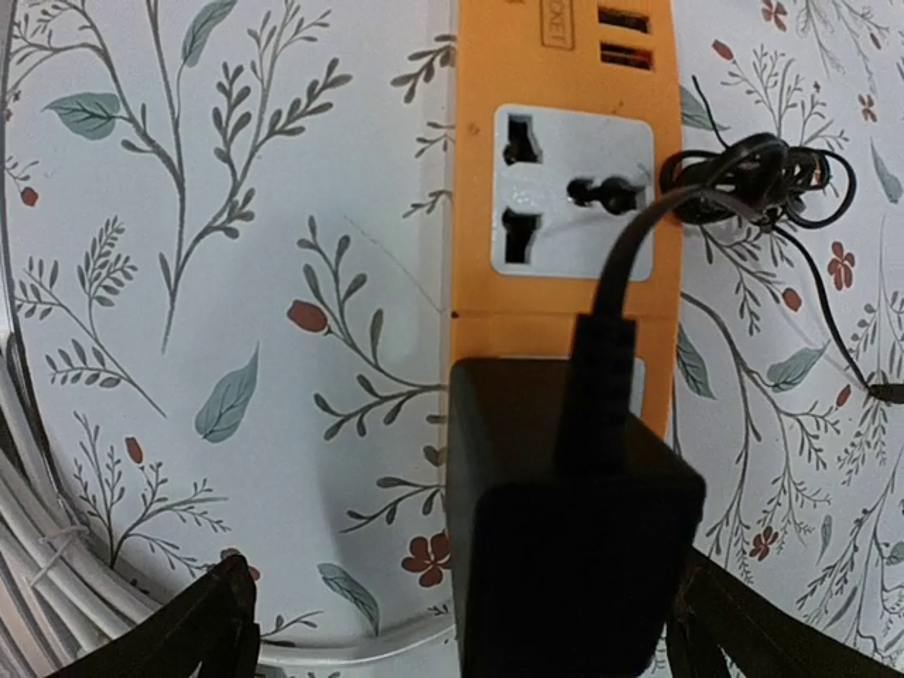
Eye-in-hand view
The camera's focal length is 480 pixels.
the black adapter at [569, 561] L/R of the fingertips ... right
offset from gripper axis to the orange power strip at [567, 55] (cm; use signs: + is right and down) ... (2, -10)
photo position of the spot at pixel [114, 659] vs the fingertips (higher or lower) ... lower
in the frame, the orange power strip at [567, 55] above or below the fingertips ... above
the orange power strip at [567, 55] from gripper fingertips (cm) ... 11
